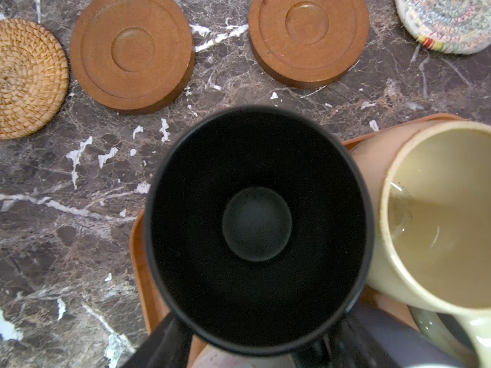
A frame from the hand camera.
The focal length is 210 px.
**Question:** Going by the picture from the wrist, should the gripper shift up or shift down to point at the rattan coaster @ (15, 59)?
**Answer:** up

**Question:** If the hand keeps moving straight where it points, how far until the fingertips are level with the brown coaster @ (132, 51) in cm? Just the number.
**Answer:** 16.3

**Question:** How far forward is the rattan coaster @ (15, 59), measured from the fingertips along where the gripper points in cm? Just the number.
**Answer:** 16.2

